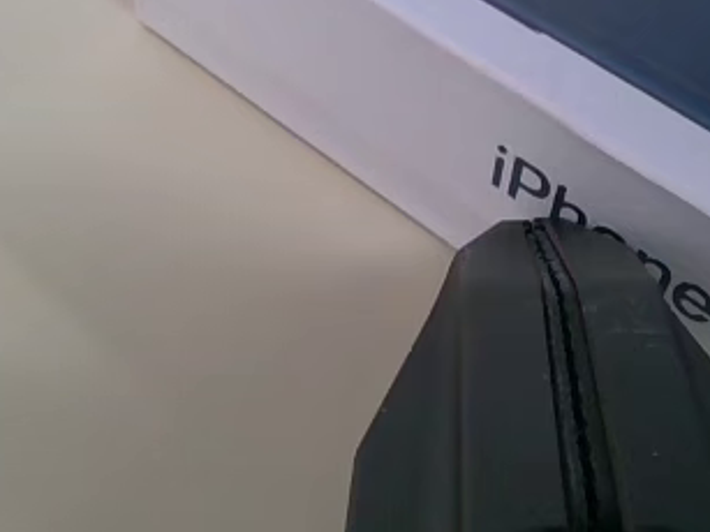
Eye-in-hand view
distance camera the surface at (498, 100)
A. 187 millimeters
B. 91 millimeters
B.
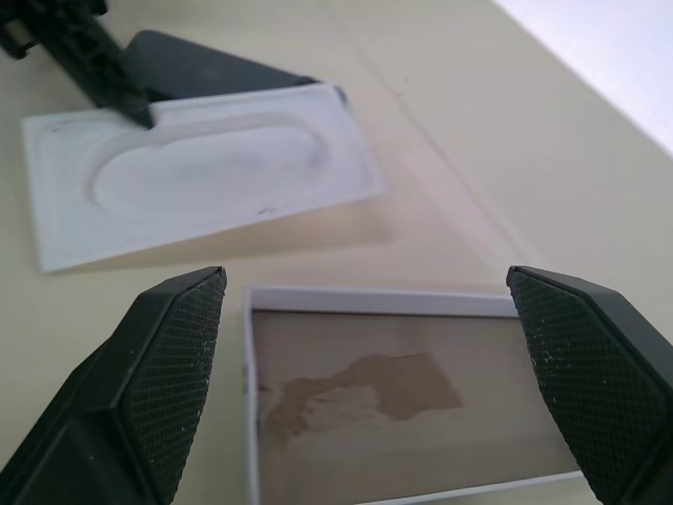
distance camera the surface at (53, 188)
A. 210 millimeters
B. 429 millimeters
A.
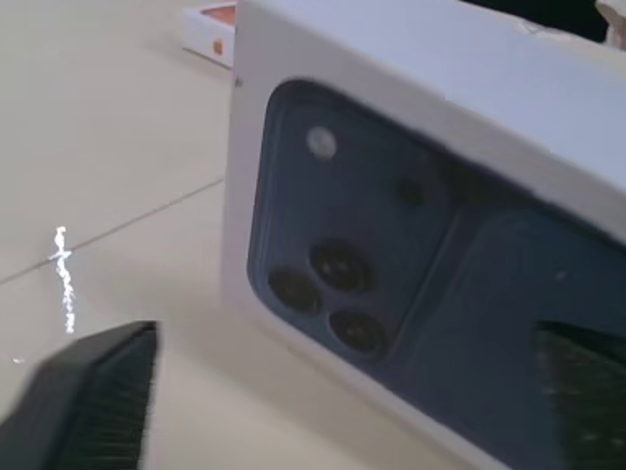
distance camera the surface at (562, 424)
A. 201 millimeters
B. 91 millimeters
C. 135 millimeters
B.
